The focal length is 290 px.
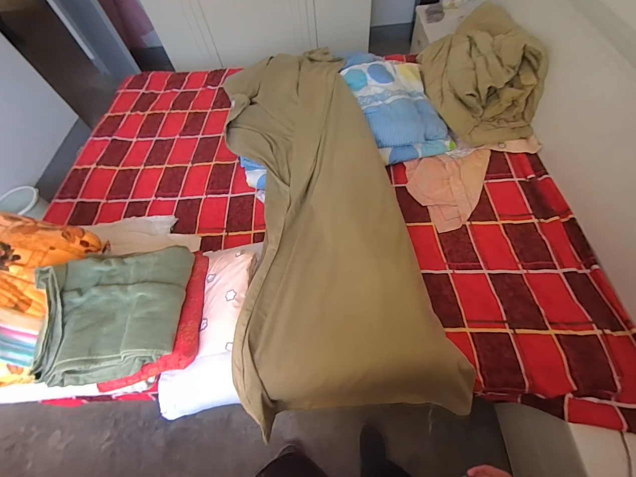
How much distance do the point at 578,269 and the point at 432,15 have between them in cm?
181.5

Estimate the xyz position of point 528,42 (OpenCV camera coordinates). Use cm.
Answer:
(82.0, -76.5, 111.8)

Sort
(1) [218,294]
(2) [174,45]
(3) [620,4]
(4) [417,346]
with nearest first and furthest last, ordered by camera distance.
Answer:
(4) [417,346] < (1) [218,294] < (3) [620,4] < (2) [174,45]

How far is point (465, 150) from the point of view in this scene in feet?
4.11

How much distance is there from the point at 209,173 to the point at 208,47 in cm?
135.8

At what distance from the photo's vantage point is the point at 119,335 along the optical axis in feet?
2.40

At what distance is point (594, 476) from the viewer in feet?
2.28

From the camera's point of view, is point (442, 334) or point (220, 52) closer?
point (442, 334)

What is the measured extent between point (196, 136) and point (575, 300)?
65.71 inches

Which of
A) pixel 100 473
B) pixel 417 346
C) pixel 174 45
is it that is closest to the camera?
pixel 417 346

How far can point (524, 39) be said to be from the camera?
1109mm

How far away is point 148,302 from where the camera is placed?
0.74 meters

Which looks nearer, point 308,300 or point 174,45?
point 308,300

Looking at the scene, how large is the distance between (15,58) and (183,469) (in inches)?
91.48

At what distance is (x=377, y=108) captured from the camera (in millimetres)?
1254

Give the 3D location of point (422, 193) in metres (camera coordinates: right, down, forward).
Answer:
(0.429, -0.183, 1.172)

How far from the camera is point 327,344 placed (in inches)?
31.08

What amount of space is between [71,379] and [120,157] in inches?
41.07

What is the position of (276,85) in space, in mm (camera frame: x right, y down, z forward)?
(-201, -744, 1393)

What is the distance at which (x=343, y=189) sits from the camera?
3.432 ft

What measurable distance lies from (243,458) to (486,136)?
1697 millimetres

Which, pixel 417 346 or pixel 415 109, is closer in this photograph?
pixel 417 346

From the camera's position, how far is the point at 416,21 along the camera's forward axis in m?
1.99
